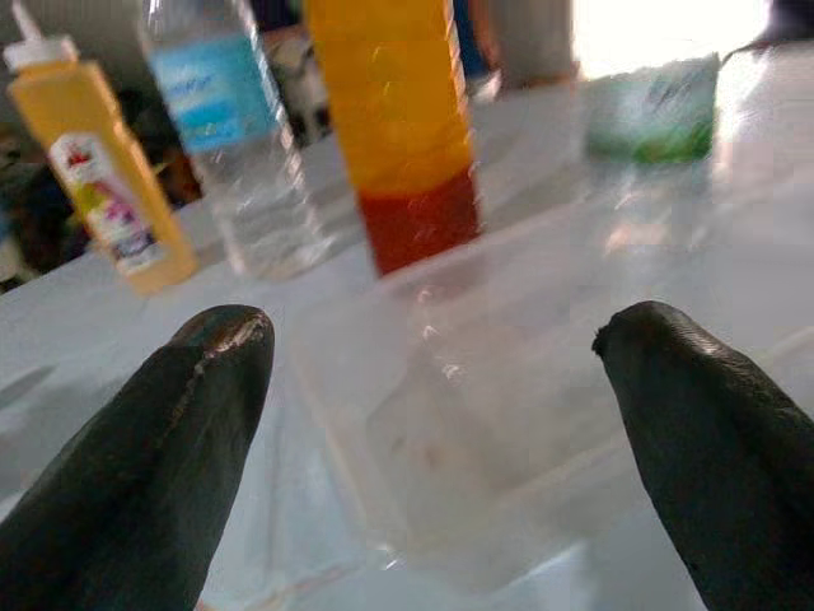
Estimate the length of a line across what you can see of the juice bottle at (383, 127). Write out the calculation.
Actual span ≈ 6.0 cm
Edges: (338, 139), (465, 107)
Span in the image = √((465 - 338)² + (139 - 107)²) = 131 px
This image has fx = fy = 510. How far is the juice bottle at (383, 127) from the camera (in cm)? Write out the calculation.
Distance = focal length × actual span / span in the image = 510 × 6.0 / 131 = 23.4 cm
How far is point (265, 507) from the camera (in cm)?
17.2
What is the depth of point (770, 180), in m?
0.274
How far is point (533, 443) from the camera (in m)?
0.165
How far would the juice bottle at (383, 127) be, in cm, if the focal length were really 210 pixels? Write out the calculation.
Distance = focal length × actual span / span in the image = 210 × 6.0 / 131 = 9.6 cm
